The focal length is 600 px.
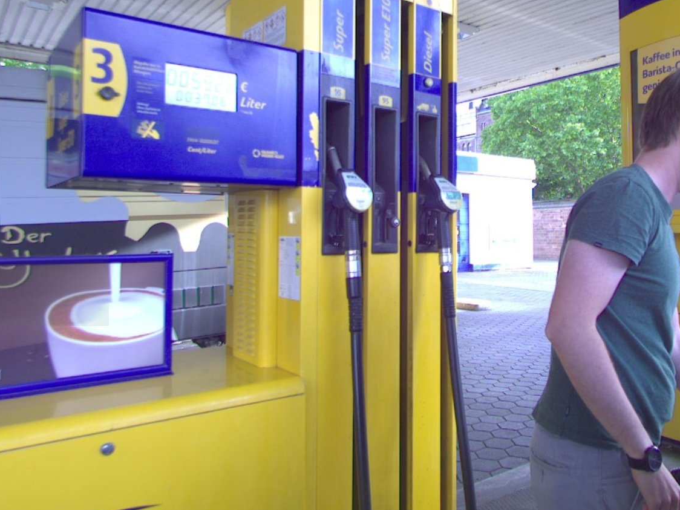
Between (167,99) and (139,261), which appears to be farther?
(139,261)

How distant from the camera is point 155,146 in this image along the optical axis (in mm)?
1247

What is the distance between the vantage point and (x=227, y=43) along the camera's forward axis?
133 centimetres

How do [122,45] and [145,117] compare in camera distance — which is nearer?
[145,117]

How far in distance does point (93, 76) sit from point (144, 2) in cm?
20

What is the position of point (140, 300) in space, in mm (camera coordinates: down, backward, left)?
(342, -5188, 1601)

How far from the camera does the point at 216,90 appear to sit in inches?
51.9

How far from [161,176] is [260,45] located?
362mm

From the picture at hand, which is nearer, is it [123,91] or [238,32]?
[123,91]

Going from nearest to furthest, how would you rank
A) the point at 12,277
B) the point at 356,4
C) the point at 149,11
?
the point at 149,11 < the point at 356,4 < the point at 12,277

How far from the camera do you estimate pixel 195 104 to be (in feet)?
4.29

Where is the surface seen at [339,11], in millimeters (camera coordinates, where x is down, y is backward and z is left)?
(-680, -1711, -1)

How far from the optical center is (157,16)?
125cm

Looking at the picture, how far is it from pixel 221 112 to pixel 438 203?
2.21 feet

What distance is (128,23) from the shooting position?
1373 millimetres

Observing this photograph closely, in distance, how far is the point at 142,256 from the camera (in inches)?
207

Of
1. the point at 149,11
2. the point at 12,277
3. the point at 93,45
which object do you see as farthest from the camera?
the point at 12,277

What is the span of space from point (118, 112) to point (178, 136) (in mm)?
256

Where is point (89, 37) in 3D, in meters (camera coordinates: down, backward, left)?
(-0.46, -1.35, 0.54)

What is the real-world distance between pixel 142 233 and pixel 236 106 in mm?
3742

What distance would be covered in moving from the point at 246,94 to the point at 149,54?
23 cm

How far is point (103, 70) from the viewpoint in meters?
1.39

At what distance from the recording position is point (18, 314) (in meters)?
4.81
